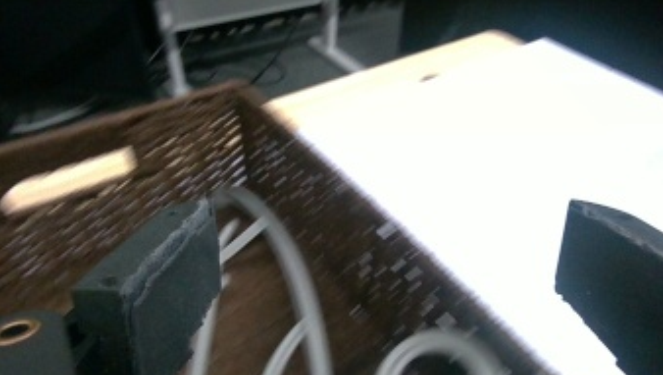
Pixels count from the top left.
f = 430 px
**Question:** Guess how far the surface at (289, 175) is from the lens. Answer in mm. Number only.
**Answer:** 323

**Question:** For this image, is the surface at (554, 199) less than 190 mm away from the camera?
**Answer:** No

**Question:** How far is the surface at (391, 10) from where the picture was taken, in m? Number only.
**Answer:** 2.651

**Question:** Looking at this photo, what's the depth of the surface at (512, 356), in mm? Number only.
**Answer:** 190

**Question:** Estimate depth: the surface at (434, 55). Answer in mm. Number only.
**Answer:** 713

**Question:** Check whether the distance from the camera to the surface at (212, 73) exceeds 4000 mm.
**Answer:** No

